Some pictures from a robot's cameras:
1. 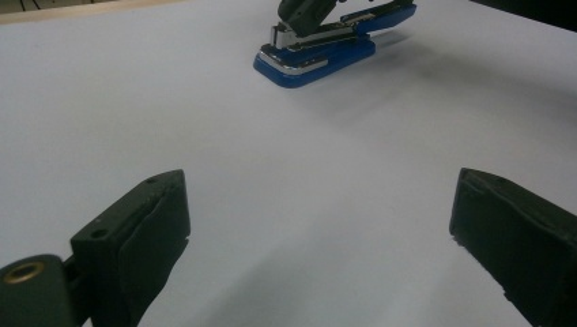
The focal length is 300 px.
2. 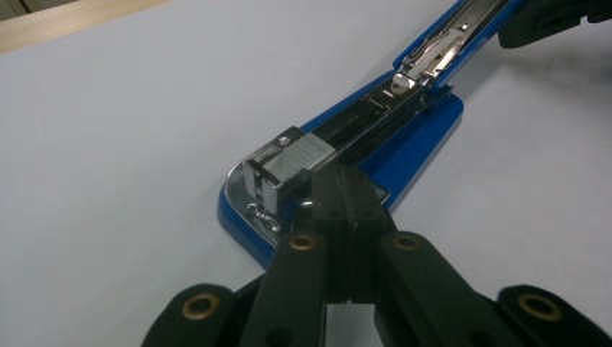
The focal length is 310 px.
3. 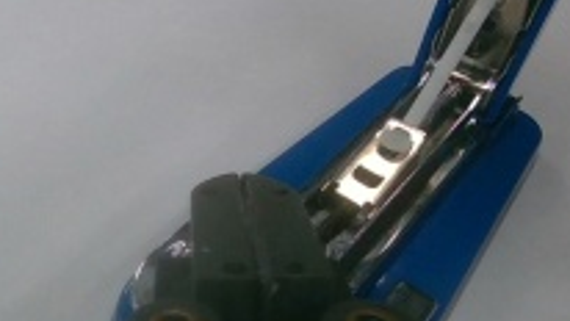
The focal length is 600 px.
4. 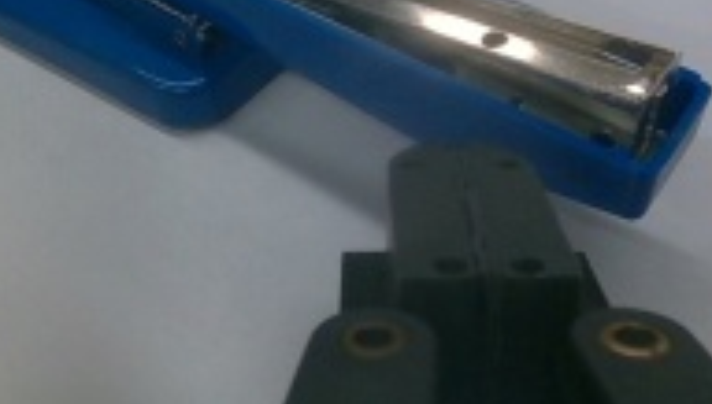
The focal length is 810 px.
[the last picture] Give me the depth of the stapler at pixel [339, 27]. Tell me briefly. 5.1 inches, roughly.
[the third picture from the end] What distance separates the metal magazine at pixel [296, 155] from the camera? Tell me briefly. 3.7 inches or so.
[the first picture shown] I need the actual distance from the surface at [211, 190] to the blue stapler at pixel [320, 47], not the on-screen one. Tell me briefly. Straight line: 7.1 inches.
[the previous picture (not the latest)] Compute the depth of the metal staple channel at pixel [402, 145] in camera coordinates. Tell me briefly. Roughly 5.4 inches.
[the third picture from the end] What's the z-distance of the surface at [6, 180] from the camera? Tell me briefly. 5.3 inches.
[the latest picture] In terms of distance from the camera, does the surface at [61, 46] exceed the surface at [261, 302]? Yep.
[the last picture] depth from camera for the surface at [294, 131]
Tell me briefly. 6.3 inches from the camera.
